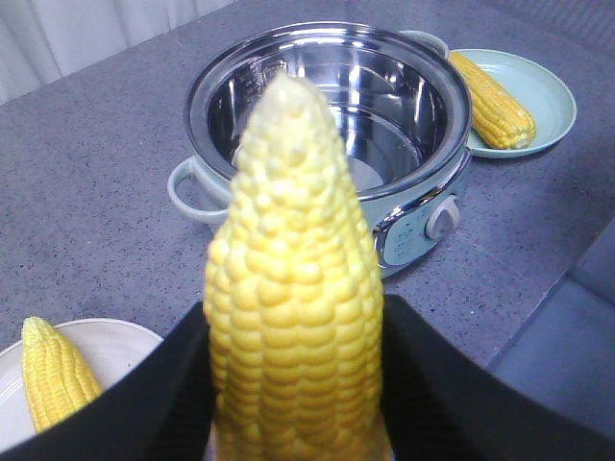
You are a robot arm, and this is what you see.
Out of the pale green plate at pixel (548, 91) and the surface at (308, 370), which one is the farther away? Answer: The pale green plate at pixel (548, 91).
What distance separates the pale green plate at pixel (548, 91) from the surface at (50, 228)? Answer: Approximately 58.3 centimeters.
The surface at (50, 228): more than 20 centimeters from the lens or not? Yes or no? Answer: Yes.
When you look at this picture and think about how far things are from the camera, which would you say is nearer, the surface at (106, 205) or the surface at (291, 343)? Answer: The surface at (291, 343).
Tell me how far into the scene the surface at (476, 226) sits, measured from the camera. Answer: Approximately 46.2 centimeters.
